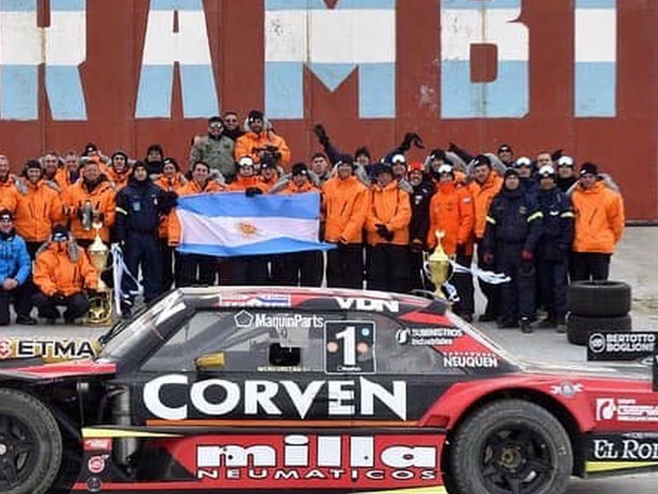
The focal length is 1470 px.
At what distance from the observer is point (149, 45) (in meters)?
22.9

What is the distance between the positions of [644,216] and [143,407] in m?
16.5

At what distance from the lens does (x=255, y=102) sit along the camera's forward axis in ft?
75.7

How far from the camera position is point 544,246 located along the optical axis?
16.2 meters

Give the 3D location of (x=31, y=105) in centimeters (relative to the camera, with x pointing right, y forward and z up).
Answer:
(-467, 2283, 223)

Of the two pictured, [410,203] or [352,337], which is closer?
[352,337]

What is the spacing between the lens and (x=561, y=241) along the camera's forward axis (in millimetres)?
16123

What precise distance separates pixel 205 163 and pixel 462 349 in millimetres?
8932

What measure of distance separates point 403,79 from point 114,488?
15430 mm

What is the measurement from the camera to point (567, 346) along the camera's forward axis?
1529 cm

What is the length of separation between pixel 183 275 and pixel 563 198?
437 centimetres

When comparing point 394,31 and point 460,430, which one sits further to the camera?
point 394,31

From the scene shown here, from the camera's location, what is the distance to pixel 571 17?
927 inches

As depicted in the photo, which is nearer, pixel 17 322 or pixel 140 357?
pixel 140 357

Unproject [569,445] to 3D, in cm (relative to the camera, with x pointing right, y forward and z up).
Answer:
(143, 890, -118)

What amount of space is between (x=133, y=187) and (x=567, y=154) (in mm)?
9343

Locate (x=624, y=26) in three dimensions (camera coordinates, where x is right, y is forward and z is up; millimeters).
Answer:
(4666, 23632, 3489)

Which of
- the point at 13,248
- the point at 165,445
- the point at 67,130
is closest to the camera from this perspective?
the point at 165,445

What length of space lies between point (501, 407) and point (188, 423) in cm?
187

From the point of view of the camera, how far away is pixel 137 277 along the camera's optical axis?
53.9 ft

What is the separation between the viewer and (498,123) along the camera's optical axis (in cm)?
2349

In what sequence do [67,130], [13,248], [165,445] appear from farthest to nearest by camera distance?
1. [67,130]
2. [13,248]
3. [165,445]

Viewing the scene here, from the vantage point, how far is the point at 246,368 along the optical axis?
8.80 metres
